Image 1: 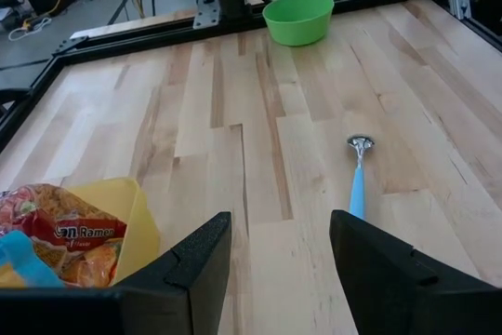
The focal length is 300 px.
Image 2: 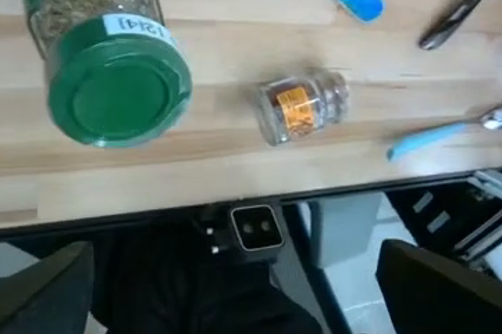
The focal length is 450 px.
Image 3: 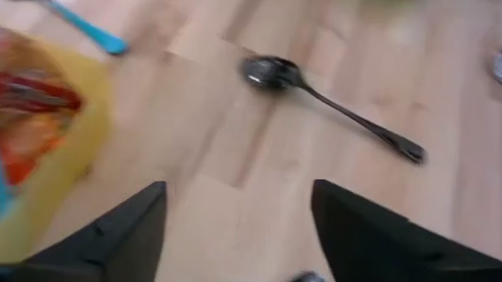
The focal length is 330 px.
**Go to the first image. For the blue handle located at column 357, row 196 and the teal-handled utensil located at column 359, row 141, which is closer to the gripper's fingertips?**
the blue handle

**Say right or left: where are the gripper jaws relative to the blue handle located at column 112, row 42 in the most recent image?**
right

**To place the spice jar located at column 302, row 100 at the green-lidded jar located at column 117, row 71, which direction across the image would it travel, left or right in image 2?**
left

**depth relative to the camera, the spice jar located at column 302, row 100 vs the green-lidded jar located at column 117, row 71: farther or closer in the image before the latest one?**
farther

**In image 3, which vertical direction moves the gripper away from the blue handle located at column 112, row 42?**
down

